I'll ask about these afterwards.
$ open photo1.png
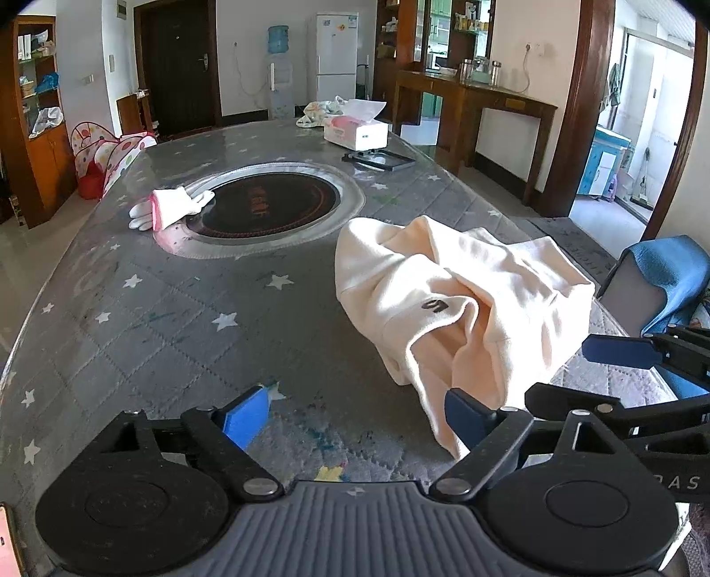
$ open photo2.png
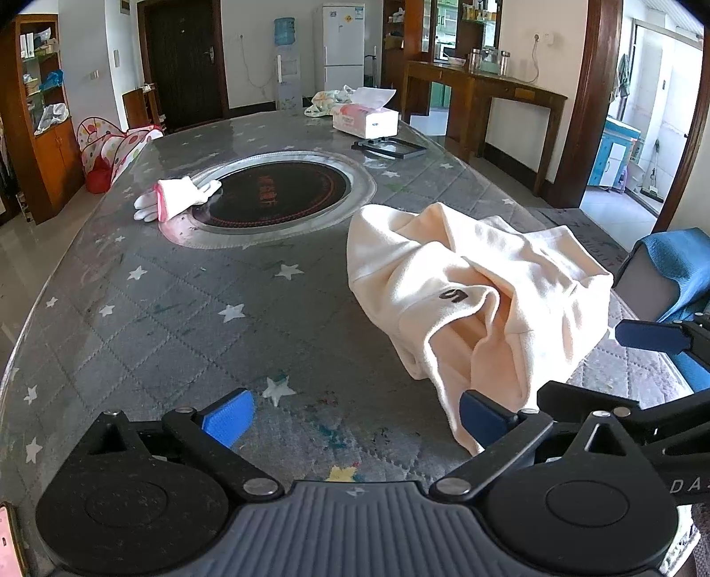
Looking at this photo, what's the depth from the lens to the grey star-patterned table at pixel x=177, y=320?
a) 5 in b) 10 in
b

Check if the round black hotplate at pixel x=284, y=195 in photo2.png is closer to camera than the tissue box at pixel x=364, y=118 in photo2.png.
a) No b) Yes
b

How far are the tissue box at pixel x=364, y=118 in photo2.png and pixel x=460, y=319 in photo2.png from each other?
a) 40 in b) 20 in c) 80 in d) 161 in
b

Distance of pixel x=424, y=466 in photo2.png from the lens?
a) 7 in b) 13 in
a

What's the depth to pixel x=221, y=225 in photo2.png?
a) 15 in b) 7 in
a

